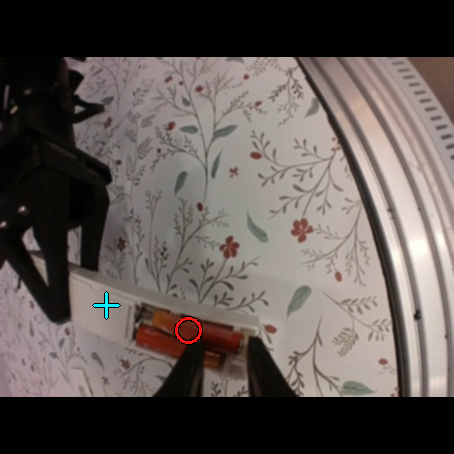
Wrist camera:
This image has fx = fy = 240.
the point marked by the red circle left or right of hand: left
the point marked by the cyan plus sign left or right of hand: left
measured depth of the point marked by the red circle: 10 cm
